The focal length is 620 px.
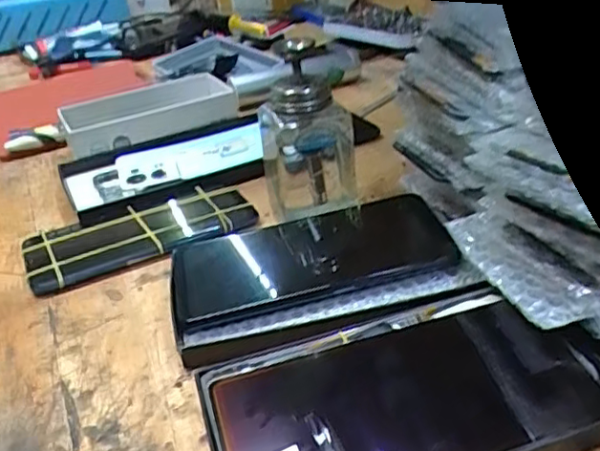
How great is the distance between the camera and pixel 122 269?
0.405m

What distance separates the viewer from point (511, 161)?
27.6 centimetres

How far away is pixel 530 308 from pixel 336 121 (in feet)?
0.533

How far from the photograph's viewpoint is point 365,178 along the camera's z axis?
17.72 inches

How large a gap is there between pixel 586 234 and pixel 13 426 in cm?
27.8

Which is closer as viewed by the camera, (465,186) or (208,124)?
(465,186)

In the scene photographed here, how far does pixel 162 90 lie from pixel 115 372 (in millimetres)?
302

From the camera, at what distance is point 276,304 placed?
332 millimetres

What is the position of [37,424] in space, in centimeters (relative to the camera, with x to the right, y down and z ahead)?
(-12.7, 9.6, 30.2)

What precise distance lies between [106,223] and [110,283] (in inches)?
2.43

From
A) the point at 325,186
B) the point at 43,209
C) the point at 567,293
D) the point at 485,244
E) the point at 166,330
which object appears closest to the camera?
the point at 567,293

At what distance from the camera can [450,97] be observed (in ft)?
1.094

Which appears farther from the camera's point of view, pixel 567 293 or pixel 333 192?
pixel 333 192

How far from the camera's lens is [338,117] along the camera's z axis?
37.6 cm

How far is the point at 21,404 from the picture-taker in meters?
0.313

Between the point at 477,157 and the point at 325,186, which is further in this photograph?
the point at 325,186

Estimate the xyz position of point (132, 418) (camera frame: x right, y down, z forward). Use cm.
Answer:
(-8.0, 9.2, 29.7)

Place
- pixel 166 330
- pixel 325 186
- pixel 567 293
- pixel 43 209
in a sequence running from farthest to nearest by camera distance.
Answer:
pixel 43 209 > pixel 325 186 > pixel 166 330 > pixel 567 293

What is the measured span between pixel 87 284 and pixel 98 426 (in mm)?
124

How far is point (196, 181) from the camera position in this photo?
483 millimetres

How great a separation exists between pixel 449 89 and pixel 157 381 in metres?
0.216

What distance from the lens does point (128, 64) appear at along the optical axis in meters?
0.760

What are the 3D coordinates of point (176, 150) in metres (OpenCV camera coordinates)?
(-0.105, -0.064, 0.532)
